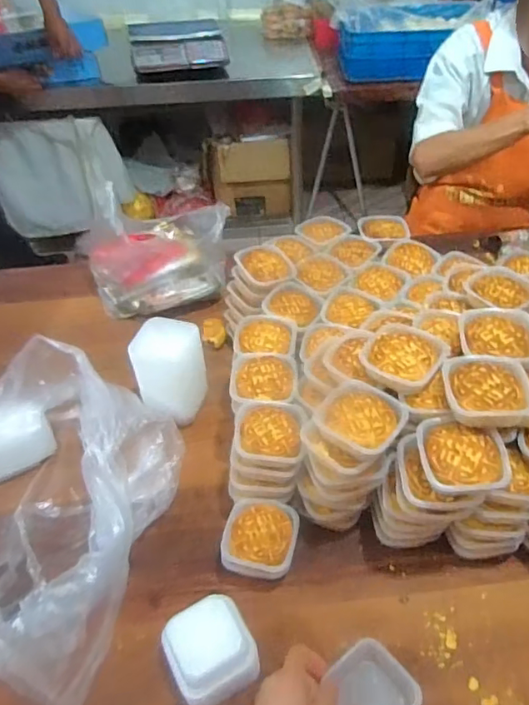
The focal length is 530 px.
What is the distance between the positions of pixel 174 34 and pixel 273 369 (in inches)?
70.06

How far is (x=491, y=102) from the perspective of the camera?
107.9 cm

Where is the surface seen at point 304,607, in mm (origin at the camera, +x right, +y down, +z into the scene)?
(45, 287, 584)

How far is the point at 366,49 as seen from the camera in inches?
73.75

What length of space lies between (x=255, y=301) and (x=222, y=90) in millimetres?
1656

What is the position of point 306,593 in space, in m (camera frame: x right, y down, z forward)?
(0.049, 0.277, 0.596)

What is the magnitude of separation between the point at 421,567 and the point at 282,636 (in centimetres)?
18.0

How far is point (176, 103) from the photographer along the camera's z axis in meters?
2.18

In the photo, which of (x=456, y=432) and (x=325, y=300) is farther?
(x=325, y=300)

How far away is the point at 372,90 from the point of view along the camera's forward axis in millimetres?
1954

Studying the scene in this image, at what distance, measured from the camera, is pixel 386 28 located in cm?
191.7

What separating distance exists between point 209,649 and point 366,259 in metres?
0.58

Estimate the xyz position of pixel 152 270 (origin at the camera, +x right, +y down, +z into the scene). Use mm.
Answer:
(-196, -144, 948)

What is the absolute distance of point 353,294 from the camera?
30.13 inches

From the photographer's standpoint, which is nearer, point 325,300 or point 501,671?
point 501,671

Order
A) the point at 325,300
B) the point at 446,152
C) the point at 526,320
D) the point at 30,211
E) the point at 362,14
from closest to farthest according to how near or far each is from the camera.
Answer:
the point at 526,320
the point at 325,300
the point at 446,152
the point at 362,14
the point at 30,211

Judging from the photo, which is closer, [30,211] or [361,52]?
[361,52]

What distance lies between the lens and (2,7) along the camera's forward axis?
7.377 ft

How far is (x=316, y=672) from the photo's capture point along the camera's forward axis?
1.696 feet

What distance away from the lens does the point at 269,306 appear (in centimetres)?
75.0

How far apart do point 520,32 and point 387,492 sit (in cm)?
93.8

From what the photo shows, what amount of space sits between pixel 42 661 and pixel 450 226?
1169mm

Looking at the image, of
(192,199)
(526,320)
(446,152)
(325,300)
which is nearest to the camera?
(526,320)
